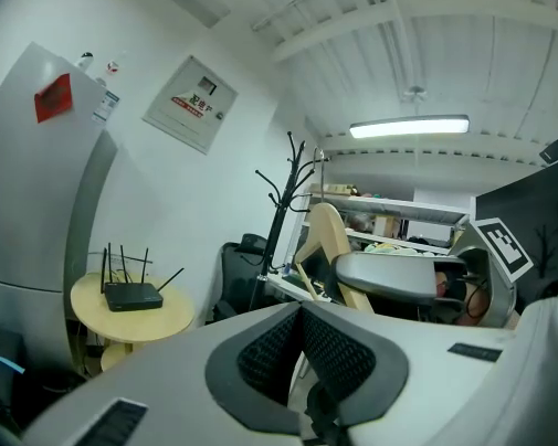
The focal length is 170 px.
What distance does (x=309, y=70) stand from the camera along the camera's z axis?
1.390 meters

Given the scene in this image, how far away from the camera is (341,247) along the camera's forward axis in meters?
0.136

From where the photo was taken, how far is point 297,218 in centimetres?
236.2

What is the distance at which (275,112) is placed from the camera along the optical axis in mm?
1706

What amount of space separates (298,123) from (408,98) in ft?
4.647

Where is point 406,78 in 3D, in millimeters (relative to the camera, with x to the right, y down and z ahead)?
(1192, -1417, 1009)

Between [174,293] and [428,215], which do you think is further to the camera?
[428,215]

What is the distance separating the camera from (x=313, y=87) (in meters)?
1.628

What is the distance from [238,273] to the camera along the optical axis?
141.1cm

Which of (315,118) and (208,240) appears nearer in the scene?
(208,240)

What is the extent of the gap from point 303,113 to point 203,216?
6.352 feet

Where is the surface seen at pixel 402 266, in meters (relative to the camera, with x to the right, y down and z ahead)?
(0.090, 0.034, 0.102)

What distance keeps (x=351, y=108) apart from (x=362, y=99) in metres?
0.214

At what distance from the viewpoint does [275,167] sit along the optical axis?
1.871 metres

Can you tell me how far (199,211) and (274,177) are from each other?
3.268 feet

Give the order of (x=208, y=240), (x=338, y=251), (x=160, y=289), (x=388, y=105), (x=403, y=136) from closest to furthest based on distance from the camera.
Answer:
(x=338, y=251) < (x=160, y=289) < (x=208, y=240) < (x=388, y=105) < (x=403, y=136)

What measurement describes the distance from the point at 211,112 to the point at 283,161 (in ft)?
3.461

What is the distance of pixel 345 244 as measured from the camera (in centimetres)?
13.7

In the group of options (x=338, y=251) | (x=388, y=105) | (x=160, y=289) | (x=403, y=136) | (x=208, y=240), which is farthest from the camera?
(x=403, y=136)

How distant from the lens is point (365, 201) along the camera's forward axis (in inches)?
70.38

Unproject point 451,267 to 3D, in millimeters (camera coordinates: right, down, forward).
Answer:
(130, 37, 87)

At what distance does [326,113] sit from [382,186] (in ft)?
5.275
